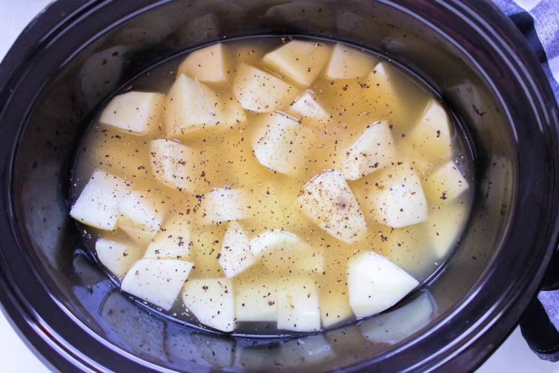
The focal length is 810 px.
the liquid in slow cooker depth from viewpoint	50.4 cm
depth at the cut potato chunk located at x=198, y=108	50.3 cm
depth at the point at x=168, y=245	50.5 cm
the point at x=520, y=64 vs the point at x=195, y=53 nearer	The point at x=520, y=64
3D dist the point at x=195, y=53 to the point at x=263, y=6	5.6 cm
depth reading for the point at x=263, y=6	49.0 cm
